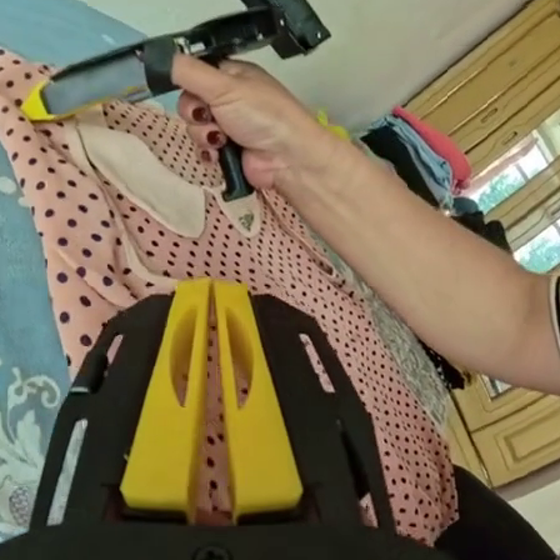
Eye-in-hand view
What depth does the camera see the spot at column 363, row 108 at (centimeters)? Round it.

164

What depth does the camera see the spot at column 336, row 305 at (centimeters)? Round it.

56

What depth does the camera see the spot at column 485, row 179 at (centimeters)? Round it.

169

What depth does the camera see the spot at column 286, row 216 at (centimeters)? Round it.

61

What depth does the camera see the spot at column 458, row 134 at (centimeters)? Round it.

168

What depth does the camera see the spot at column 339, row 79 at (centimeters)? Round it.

133

